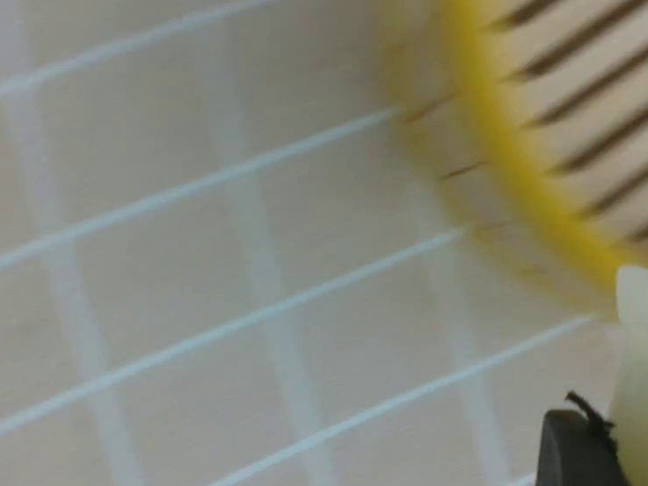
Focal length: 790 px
**Question:** Point <607, 278> closer than point <168, 475>? Write 1 for yes and 0 for no.
**Answer:** 1

**Question:** Is point <93, 196> in excess of 10 cm from the lens? Write 1 for yes and 0 for no.
**Answer:** 1

**Question:** What distance is point <37, 161> from the camera at? Give it in centimetres.
**Answer:** Roughly 21.6 cm

**Question:** How far back from the lens is point <162, 233>? Give it in centimetres.
**Answer:** Roughly 22.0 cm

**Question:** what's the real distance point <309, 310> to point <37, 161>
Give it in centimetres.
**Answer:** Roughly 8.2 cm

